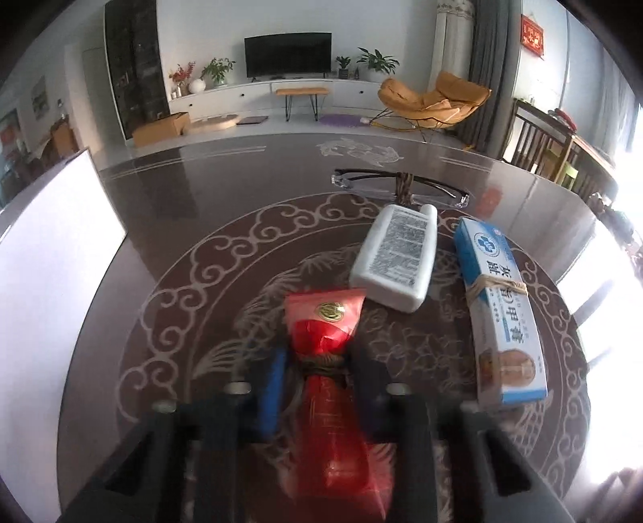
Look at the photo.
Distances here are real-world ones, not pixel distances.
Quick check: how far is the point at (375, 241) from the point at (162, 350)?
Around 15.2 centimetres
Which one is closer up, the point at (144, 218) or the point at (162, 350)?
The point at (162, 350)
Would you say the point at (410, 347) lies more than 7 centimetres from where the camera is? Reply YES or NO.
YES
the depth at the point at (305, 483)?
Around 6.6 centimetres
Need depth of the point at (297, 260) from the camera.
Around 17.0 centimetres
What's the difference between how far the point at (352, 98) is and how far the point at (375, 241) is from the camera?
Around 184.9 centimetres
